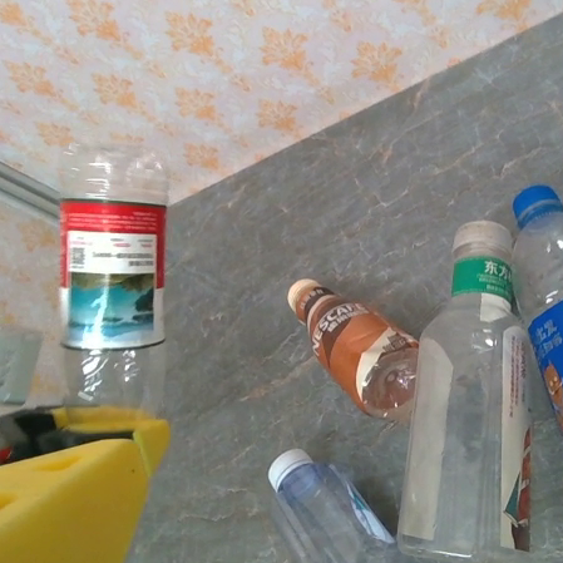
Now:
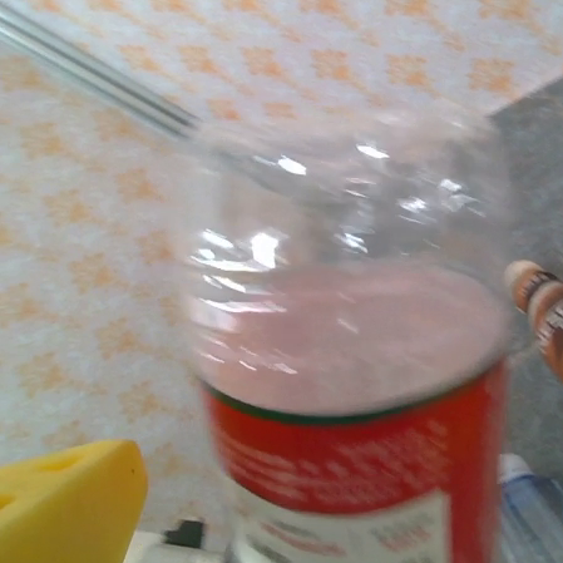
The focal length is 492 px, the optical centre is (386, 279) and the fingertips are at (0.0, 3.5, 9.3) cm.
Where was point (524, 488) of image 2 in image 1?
[304, 475]
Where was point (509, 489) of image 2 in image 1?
[291, 481]
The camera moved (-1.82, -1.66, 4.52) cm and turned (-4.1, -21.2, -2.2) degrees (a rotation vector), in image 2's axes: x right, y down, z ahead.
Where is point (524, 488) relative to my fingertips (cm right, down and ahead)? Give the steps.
In image 1: (304, 475)
Lens distortion: small
Without the rotation = (304, 475) rotated by (4.1, 21.2, 2.2) degrees = (481, 436)
Shift in y = 436 - 488 = -52 px
Pixels from centre = 436 - 279 = 157 px
Depth = (focal length * move down - pixels from centre * move ahead) / shift = (492 * (-1.66) - 157 * 4.52) / (-52) = (-816.72 - 709.64) / (-52) = -1526.36 / (-52) = 29.4 cm
Right of the camera: about 8.4 cm
Down from the camera: about 12.6 cm
Offset = (right, down, depth) - fingertips = (8.4, 12.6, 29.4) - (0.0, 3.5, 9.3) = (8.4, 9.1, 20.1) cm
Between the fingers? no
